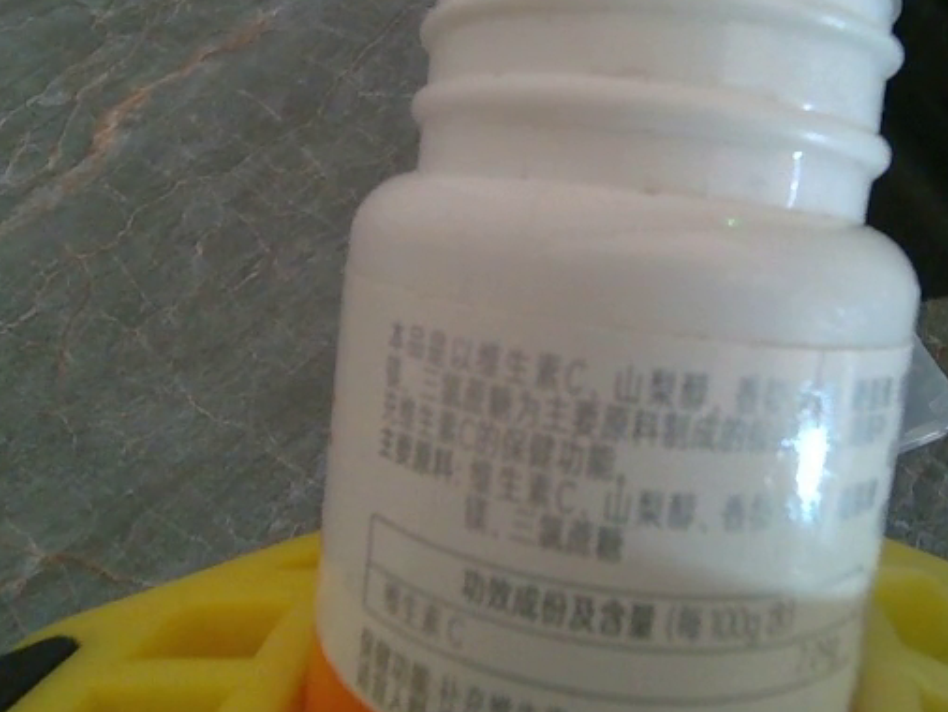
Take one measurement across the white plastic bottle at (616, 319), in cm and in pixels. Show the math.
Physical size ≈ 4.6 cm
Edges: (343, 296), (913, 344)
Size in pixels = √((913 - 343)² + (344 - 296)²) = 572 px
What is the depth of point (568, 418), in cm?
5.0
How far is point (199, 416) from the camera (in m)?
0.195
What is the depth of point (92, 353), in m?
0.202
